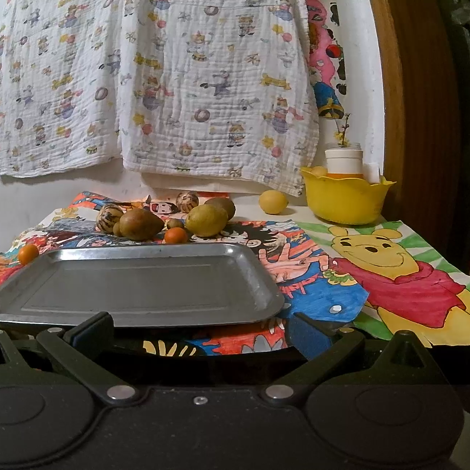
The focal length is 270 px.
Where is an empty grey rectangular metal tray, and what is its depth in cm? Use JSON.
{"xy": [140, 285], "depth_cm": 29.8}
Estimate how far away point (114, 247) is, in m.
0.38
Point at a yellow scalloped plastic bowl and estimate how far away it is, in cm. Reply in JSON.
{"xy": [344, 201], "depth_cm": 45.4}
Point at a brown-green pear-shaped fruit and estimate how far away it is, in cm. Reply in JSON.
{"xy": [139, 224], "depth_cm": 41.9}
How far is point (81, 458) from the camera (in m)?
0.03
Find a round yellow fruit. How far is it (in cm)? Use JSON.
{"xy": [273, 202], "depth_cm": 56.6}
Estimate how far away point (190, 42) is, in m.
0.51
